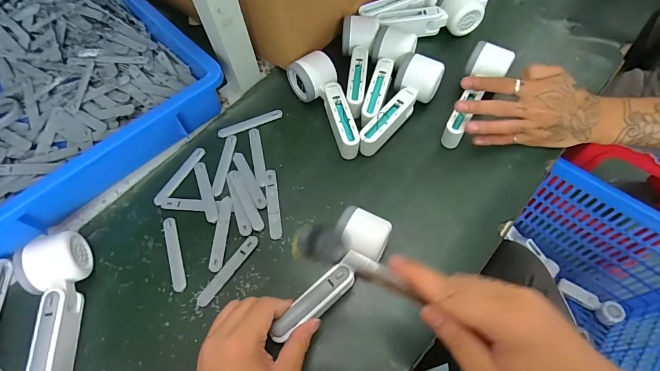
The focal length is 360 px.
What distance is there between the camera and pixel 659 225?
77.7 centimetres

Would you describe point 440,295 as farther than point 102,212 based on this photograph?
No

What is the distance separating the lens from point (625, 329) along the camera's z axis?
3.162 ft

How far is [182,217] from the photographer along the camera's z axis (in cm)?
46.7

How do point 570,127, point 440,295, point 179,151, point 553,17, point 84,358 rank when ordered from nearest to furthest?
point 440,295 → point 84,358 → point 570,127 → point 179,151 → point 553,17

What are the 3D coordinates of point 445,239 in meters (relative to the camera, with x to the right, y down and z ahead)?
(0.132, 0.062, 0.416)

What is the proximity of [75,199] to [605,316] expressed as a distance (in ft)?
4.156

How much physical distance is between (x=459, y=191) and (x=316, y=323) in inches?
9.51

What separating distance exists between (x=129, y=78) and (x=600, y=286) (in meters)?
1.256

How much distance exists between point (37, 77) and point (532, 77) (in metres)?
0.721

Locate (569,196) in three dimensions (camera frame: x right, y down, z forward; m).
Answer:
(0.585, 0.026, 0.890)

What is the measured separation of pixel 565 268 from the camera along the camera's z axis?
1095 mm

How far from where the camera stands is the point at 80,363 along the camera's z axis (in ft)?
1.309

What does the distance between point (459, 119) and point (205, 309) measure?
390mm

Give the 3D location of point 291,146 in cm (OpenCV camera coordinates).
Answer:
(-5.4, -5.5, 51.0)

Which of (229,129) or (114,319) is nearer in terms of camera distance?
(114,319)

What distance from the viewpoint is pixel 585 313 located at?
1040 mm

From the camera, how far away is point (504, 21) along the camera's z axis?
61.2cm

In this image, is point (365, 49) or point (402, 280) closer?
point (402, 280)

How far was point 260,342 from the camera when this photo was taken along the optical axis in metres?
0.312

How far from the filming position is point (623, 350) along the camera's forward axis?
90.3 cm

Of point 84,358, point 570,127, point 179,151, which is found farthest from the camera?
point 179,151

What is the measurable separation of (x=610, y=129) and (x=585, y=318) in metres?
0.827
